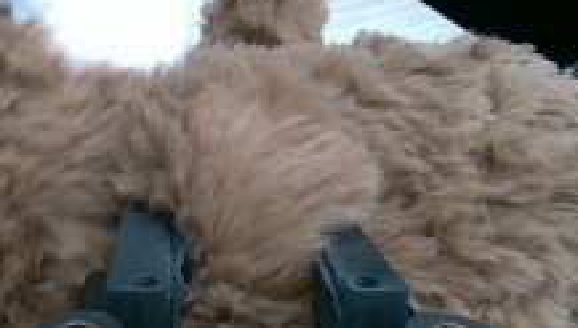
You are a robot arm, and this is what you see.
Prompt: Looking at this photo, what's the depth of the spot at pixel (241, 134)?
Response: Roughly 92 mm.

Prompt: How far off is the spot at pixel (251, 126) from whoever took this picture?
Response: Roughly 93 mm.

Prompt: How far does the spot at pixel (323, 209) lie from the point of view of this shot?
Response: Roughly 93 mm.

